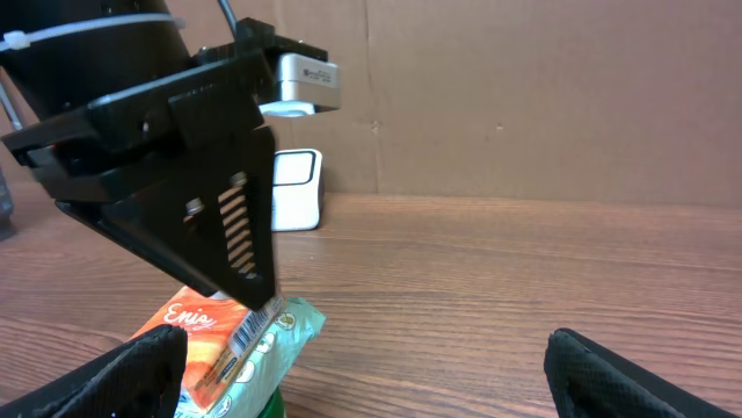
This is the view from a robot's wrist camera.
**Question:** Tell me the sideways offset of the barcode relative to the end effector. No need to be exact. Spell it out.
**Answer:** left by sixty millimetres

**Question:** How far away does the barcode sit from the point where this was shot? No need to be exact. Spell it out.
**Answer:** one hundred ninety-six millimetres

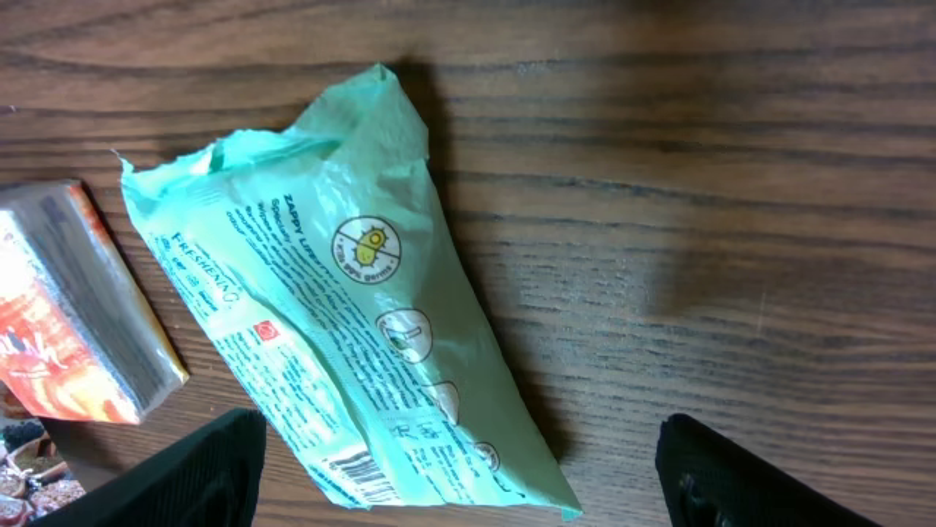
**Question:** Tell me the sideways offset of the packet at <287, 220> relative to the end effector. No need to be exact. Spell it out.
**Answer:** left by thirty-three millimetres

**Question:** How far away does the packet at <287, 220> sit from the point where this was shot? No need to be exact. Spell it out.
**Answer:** eighty-nine millimetres

